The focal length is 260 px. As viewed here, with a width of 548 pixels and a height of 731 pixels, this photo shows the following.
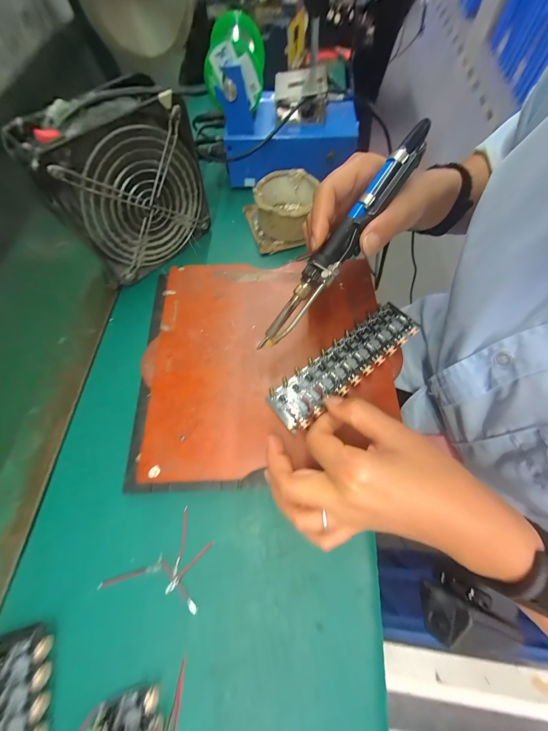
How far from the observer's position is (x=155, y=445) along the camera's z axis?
0.23m

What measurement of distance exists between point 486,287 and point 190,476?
0.958 feet

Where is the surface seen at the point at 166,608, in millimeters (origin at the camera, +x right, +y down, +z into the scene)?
(-87, 197, 208)

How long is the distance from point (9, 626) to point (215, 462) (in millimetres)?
200

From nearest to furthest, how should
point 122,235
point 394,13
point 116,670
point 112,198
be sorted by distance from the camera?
point 116,670 < point 112,198 < point 122,235 < point 394,13

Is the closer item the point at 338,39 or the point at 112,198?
the point at 112,198

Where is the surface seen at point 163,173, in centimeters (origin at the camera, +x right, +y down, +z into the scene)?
(-11.4, -19.8, 26.5)

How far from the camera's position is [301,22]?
0.46 m

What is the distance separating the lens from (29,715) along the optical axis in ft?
0.59

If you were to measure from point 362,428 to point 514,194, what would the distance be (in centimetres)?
22.0

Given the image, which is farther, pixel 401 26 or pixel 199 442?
pixel 401 26

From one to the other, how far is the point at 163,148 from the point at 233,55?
0.16 metres

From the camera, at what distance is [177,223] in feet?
1.05

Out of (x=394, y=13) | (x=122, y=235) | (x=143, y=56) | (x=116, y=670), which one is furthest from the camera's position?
(x=394, y=13)

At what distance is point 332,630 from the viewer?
202mm

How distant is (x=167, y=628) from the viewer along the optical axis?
0.20 meters

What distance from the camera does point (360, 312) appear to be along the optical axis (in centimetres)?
26.9

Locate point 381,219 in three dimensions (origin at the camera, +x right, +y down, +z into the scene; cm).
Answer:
(8.1, -11.0, 19.5)

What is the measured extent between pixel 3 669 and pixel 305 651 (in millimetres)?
225

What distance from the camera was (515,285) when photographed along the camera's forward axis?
0.20m

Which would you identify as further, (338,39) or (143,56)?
(338,39)

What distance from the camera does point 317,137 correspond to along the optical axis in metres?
0.34

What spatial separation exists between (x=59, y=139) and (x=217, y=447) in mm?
274
